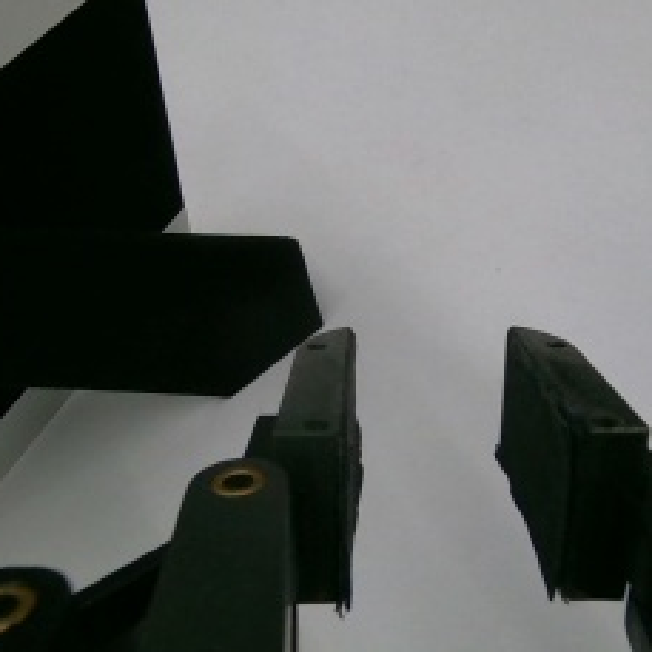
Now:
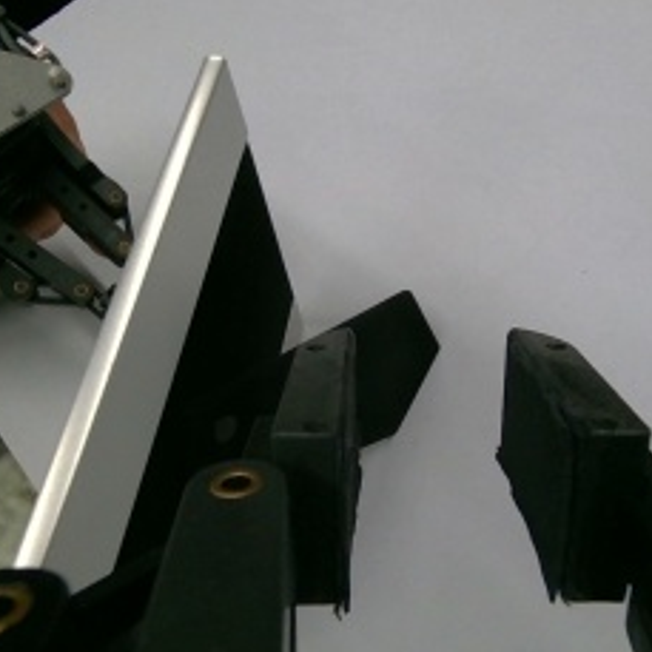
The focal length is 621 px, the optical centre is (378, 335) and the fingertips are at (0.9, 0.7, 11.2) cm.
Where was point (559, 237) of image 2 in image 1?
[484, 229]
